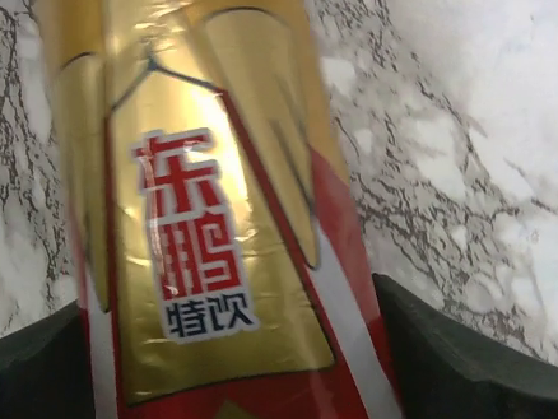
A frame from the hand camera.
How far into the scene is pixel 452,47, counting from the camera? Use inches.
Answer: 6.2 in
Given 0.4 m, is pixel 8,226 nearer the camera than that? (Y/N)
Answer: Y
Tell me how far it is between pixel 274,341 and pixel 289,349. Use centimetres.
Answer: 0.3 cm
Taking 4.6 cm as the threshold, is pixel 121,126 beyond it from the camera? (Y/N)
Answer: Y
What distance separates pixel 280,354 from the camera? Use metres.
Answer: 0.085 m
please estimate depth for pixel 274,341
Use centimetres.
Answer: 8.5 cm
